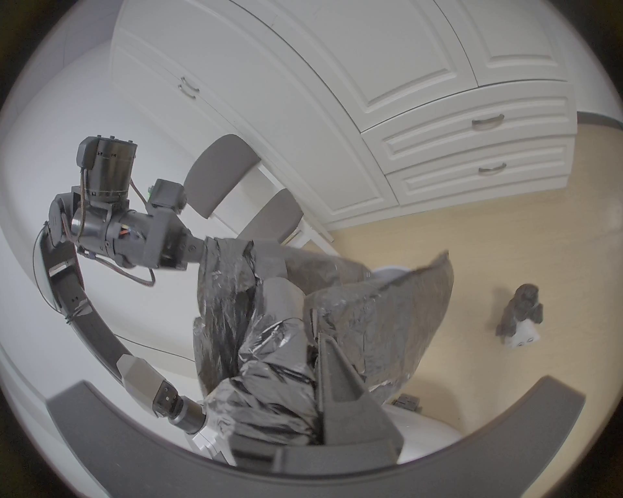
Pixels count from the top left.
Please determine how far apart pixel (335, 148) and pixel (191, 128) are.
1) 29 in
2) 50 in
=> 1) 29 in
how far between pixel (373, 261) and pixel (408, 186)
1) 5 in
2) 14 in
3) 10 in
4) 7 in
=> 2) 14 in
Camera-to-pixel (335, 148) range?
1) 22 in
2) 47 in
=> 1) 22 in
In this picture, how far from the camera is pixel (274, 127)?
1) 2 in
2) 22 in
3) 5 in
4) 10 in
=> 2) 22 in
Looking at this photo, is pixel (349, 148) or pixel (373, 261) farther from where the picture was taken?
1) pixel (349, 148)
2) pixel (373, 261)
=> 2) pixel (373, 261)
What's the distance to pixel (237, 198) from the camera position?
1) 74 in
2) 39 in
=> 2) 39 in
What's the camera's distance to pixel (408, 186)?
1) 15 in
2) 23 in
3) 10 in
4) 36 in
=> 2) 23 in
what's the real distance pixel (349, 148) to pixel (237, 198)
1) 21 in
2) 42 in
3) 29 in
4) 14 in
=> 3) 29 in
